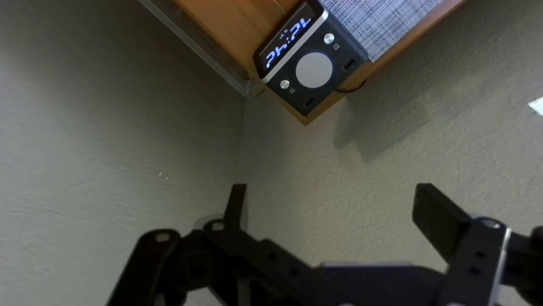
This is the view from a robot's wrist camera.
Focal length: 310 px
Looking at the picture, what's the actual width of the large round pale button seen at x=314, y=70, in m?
Just about 0.039 m.

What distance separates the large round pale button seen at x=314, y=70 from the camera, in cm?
It's 33.2 cm away.

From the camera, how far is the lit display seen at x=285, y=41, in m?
That's 0.343 m.

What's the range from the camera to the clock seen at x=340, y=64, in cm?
It's 33.1 cm away.

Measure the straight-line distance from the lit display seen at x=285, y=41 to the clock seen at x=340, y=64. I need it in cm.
My estimate is 6.6 cm.

